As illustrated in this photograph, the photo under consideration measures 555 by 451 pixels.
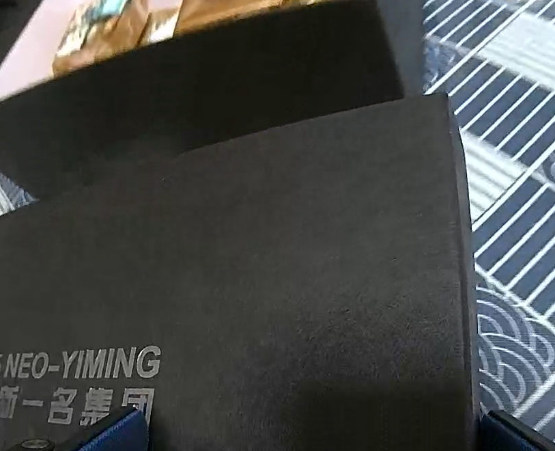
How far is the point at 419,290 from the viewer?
0.12 metres

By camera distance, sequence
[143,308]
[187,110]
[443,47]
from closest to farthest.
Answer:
[143,308], [187,110], [443,47]

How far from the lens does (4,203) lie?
1.446 feet

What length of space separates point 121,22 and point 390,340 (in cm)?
34.7

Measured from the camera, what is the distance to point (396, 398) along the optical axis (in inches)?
4.46

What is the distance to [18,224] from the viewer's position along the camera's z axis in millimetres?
217

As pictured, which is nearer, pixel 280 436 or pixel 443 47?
pixel 280 436

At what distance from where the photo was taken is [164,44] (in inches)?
8.97

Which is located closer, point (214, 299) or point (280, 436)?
point (280, 436)

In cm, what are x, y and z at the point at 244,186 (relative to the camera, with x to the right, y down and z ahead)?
(-1.0, -1.2, 16.4)

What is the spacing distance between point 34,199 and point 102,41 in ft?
0.49

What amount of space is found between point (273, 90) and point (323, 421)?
0.568 ft

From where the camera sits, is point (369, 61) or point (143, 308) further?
point (369, 61)

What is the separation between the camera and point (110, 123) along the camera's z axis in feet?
0.95

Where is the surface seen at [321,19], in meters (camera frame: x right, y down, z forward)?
(0.017, -0.086, 0.201)

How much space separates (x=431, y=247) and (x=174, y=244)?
0.08 m

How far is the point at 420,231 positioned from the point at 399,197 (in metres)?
0.01

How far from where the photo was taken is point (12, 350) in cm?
18.0

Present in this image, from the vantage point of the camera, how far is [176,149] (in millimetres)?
308

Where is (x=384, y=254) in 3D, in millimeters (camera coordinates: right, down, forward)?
(28, 7, 133)

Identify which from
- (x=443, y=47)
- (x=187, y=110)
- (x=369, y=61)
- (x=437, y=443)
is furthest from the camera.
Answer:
(x=443, y=47)

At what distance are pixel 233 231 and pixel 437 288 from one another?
0.07m

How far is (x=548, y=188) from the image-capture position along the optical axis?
241 mm
